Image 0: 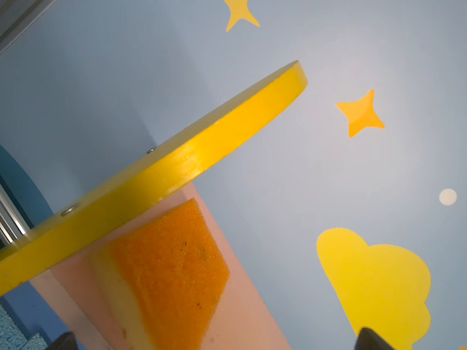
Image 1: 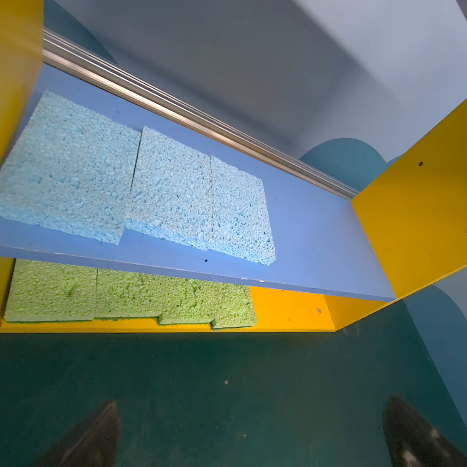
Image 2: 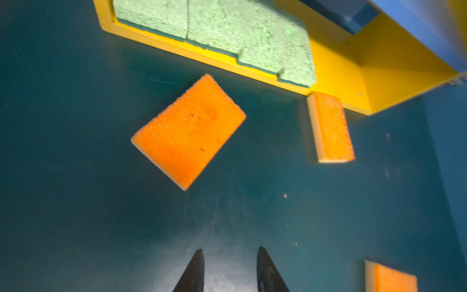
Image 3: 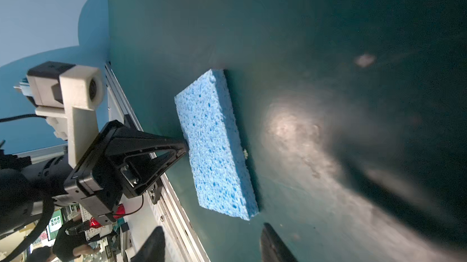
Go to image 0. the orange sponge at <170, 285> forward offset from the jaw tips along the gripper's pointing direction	0.046 metres.
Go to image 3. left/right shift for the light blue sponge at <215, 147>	0.007 metres to the right.
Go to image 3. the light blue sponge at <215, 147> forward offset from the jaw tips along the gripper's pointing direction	0.078 metres.
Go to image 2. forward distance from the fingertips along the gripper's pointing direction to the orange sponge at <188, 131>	0.106 metres.
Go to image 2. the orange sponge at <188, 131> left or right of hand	Left.
